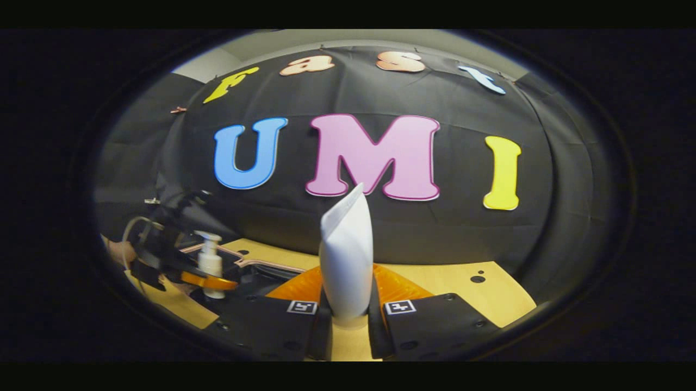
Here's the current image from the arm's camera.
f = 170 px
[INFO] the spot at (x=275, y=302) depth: 6.6 centimeters
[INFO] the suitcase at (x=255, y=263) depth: 41.4 centimeters
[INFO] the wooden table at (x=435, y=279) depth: 41.4 centimeters
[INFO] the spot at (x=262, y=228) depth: 56.5 centimeters
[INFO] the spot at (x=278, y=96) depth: 37.9 centimeters
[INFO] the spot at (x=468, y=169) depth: 36.9 centimeters
